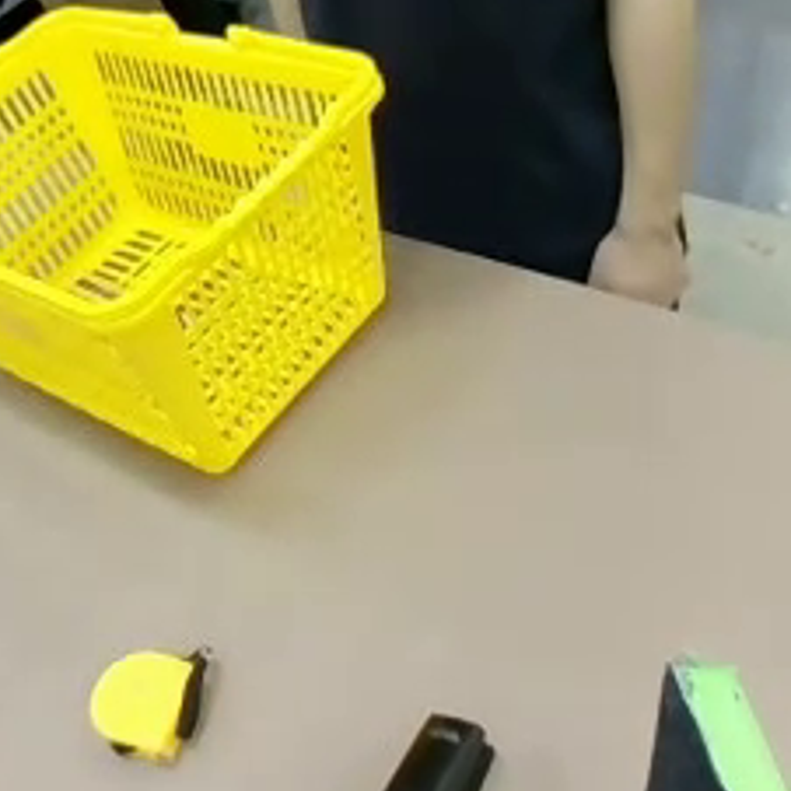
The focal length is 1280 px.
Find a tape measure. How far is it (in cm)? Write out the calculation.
Position in the image: (148, 698)
Edges: (148, 652), (148, 761)
Span in pixels = 761 - 652 = 109 px
True span: about 6.4 cm
Distance = focal length * true span / span in pixels = 1280 * 6.4 / 109 = 75.2 cm
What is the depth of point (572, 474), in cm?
75.5
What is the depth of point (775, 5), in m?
2.54
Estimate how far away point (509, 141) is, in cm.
92.6
